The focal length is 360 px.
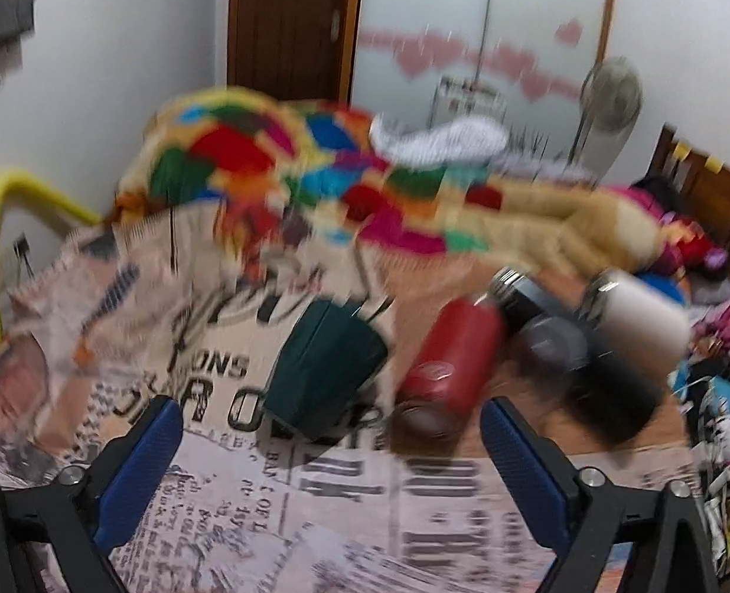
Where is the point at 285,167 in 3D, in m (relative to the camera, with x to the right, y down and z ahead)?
(-0.163, -0.272, 0.717)

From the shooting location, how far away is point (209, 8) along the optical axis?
69.54 inches

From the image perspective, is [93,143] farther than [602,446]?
Yes

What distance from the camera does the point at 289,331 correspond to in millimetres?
328

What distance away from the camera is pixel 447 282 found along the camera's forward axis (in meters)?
0.53

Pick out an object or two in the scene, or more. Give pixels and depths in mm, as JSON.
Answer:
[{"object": "tipped green cup", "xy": [325, 369], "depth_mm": 233}, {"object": "red bottle", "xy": [449, 366], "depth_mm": 242}]

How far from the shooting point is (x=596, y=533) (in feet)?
0.17

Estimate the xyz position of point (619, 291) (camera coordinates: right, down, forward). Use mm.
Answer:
(259, -5, 303)

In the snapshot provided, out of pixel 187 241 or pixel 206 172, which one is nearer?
pixel 187 241

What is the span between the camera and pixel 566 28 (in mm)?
1456

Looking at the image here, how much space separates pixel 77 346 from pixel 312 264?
0.33m

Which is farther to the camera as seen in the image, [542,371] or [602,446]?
[602,446]

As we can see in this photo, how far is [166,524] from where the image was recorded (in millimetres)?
182

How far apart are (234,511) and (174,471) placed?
0.05m

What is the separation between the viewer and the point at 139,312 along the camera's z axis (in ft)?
1.42

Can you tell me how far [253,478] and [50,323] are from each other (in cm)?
33.2

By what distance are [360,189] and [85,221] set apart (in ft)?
3.70

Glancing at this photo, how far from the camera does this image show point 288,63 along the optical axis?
2.21m
